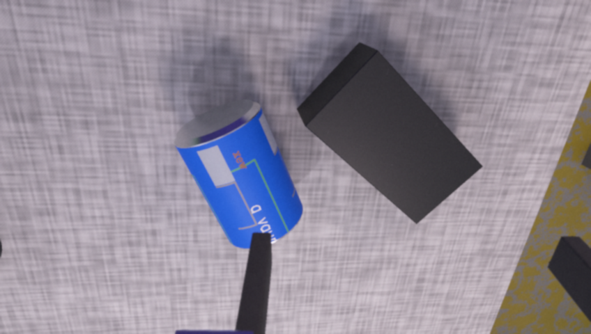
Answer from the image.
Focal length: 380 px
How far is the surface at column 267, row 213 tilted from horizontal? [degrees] 16°
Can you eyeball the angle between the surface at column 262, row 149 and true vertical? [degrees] 43°
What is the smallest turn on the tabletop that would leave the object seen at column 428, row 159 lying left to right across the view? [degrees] 44°
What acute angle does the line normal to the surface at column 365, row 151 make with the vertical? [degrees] 0°
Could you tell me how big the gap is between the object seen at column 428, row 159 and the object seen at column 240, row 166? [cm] 2.7 cm
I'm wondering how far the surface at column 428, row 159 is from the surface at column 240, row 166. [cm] 16.4 cm
